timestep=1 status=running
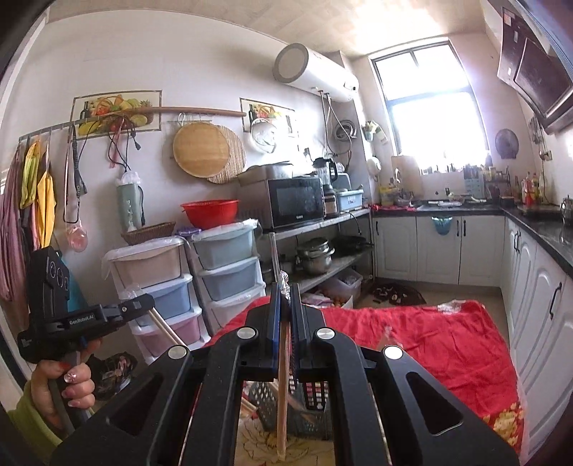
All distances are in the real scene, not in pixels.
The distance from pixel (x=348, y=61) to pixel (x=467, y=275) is 9 ft.
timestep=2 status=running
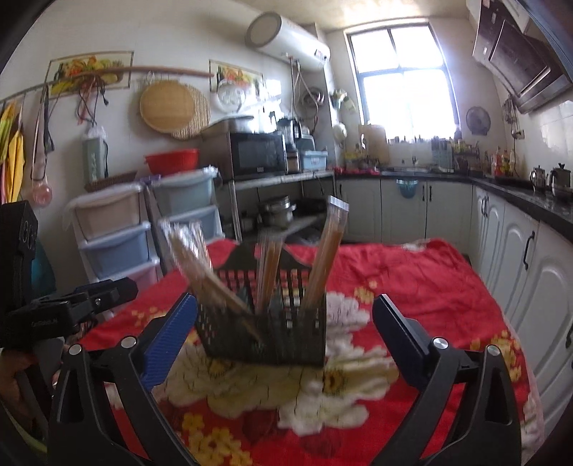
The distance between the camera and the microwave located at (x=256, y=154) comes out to 4 ft.
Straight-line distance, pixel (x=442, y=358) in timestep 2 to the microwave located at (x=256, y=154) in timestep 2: 4 ft.
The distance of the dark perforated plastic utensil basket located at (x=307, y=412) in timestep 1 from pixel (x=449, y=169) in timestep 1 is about 8 ft.
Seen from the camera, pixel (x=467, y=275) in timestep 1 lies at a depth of 4 ft.
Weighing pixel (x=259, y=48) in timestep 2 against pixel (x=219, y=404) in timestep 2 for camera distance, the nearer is pixel (x=219, y=404) in timestep 2.
